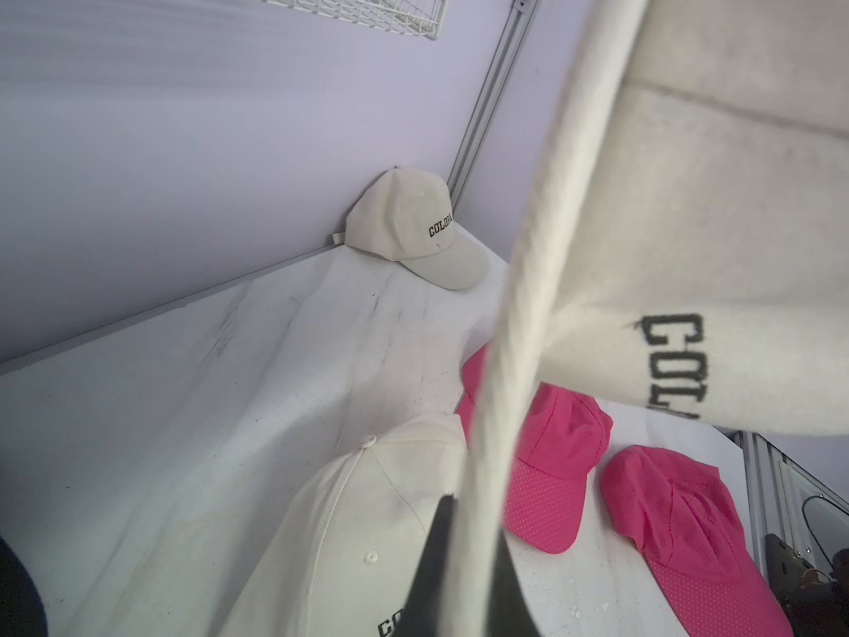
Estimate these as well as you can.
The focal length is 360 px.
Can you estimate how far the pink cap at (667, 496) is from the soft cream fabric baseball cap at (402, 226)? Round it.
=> 50 cm
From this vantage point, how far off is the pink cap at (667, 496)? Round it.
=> 43 cm
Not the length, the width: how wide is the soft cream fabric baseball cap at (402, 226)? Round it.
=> 15 cm
